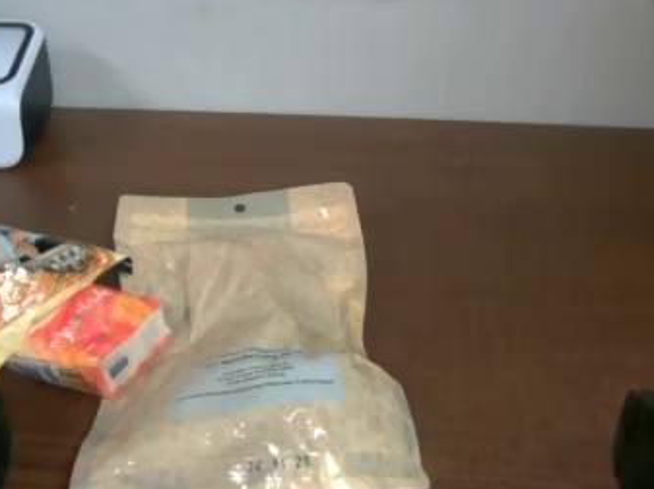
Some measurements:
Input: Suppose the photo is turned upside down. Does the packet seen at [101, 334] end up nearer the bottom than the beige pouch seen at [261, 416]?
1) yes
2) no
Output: 1)
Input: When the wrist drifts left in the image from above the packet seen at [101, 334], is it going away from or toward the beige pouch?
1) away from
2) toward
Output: 1)
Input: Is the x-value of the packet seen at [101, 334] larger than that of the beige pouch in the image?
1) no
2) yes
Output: 1)
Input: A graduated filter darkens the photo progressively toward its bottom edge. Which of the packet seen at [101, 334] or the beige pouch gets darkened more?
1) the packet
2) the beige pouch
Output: 2)
